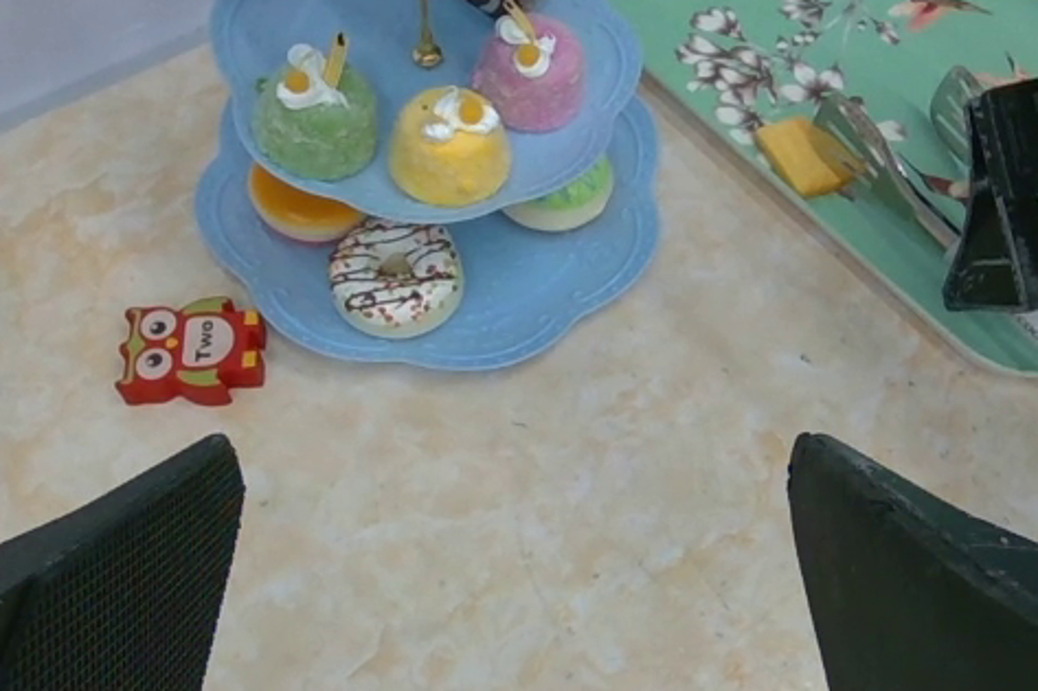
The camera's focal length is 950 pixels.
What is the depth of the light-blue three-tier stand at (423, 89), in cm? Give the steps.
Real size ≈ 18.8 cm
Endpoints: (231, 89), (635, 89)
Apparent size = 635 − 231 = 404 px
Distance = focal length × real size / apparent size = 950 × 18.8 / 404 = 44.2 cm
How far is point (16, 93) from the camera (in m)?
0.591
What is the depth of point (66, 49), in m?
0.597
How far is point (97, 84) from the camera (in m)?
0.600
